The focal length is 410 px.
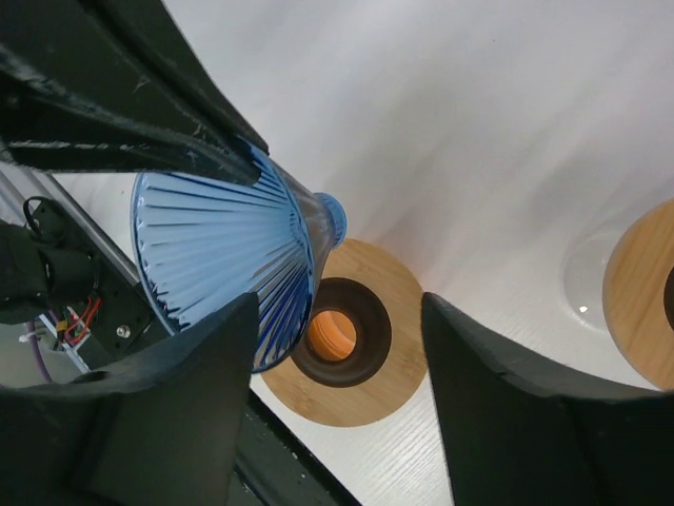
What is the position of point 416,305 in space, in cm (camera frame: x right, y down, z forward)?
(4.5, 3.0, 24.9)

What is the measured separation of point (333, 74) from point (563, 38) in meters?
0.209

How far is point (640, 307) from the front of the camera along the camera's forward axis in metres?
0.216

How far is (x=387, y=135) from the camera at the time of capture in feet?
1.290

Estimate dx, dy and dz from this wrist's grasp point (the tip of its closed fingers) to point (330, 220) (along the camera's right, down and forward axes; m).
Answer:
(-0.004, -0.033, 0.046)

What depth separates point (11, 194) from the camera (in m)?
0.502

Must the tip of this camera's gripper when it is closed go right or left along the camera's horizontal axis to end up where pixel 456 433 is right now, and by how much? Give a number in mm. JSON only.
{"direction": "right", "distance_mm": 31}

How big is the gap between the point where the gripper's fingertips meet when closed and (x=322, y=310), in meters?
0.107

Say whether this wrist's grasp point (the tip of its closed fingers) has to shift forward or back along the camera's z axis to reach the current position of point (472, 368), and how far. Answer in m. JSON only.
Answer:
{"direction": "back", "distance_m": 0.057}

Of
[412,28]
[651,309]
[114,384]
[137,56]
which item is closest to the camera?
[114,384]

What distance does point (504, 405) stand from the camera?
0.244 ft

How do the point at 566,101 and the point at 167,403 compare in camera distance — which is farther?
the point at 566,101

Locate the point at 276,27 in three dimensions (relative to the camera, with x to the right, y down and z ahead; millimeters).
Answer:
(-67, -235, 422)

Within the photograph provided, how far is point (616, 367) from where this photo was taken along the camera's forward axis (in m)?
0.344

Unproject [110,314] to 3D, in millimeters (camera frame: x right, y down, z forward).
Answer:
(-260, 66, 458)

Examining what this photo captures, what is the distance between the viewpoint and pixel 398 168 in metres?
0.390

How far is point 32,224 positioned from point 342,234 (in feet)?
1.394

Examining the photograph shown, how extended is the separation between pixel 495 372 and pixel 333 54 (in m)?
0.398

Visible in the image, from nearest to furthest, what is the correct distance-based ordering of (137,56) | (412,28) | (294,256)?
(137,56) < (294,256) < (412,28)

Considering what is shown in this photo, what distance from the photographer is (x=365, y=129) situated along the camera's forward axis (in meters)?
0.398

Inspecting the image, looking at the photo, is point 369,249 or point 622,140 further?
point 622,140

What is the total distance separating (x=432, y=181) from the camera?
382mm

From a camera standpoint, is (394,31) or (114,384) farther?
(394,31)

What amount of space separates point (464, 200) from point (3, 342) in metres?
0.564

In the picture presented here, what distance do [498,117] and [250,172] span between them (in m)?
0.290

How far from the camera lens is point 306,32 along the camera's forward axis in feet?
1.357

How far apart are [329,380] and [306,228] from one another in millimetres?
140
